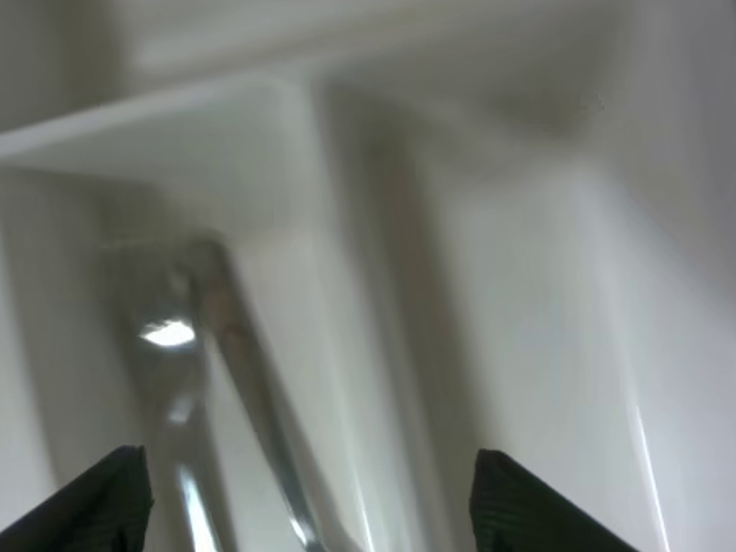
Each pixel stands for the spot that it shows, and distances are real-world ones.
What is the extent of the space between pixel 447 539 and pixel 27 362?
0.15 m

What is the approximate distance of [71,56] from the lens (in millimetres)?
186

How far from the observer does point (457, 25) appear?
16.2 centimetres

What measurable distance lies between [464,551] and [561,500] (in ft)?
0.46

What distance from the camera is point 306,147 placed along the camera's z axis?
0.541 feet

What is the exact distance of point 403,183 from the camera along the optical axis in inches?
7.68

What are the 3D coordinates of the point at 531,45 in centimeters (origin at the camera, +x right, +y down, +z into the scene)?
(5.1, -7.3, 17.5)

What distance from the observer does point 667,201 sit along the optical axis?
0.590 ft

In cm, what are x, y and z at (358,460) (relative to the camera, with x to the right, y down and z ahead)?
(-0.4, 6.8, 19.8)

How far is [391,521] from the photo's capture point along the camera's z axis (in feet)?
0.64

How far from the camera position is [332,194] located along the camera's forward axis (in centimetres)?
16.2

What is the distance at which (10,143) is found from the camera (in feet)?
0.48

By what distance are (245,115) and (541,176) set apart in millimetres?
110

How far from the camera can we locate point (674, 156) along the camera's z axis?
174 mm

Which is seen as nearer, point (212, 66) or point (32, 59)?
point (32, 59)

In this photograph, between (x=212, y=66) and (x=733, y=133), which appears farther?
(x=212, y=66)

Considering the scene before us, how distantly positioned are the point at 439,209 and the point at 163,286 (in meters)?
0.10

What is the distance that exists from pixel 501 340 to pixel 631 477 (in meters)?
0.07

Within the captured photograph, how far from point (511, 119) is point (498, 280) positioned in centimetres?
5.8

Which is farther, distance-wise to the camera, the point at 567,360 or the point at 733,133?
the point at 567,360

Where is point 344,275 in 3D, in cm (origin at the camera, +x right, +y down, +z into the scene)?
(-0.9, 0.0, 19.7)
